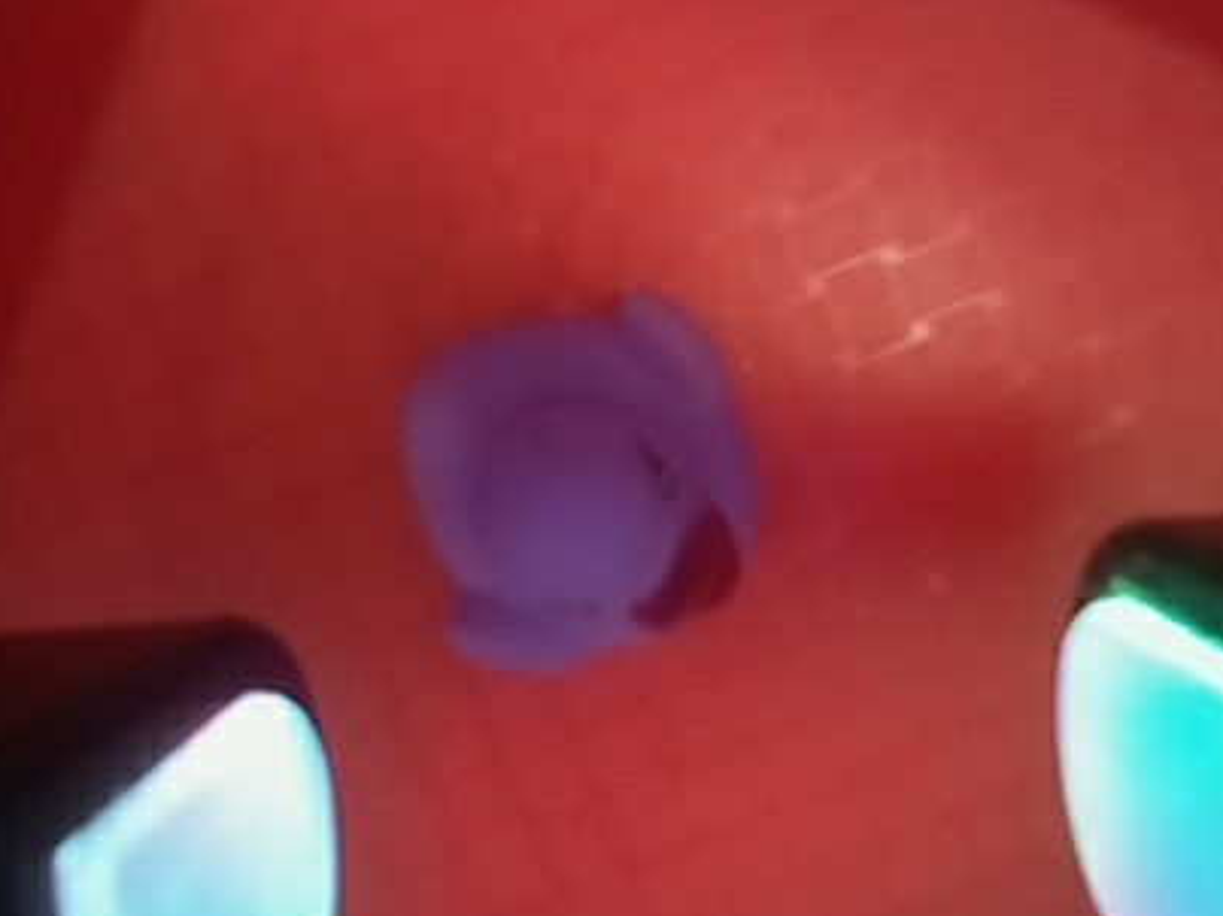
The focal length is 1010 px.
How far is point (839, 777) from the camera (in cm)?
10.6
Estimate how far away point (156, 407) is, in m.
0.10
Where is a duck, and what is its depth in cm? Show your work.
Location: (584, 480)
Edge pixels: (540, 319), (630, 640)
Apparent size = √((630 − 540)² + (640 − 319)²) = 333 px
Physical size ≈ 3.5 cm
Distance from the camera = focal length × physical size ÷ apparent size = 1010 × 3.5 ÷ 333 = 10.6 cm
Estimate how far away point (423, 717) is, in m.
0.10
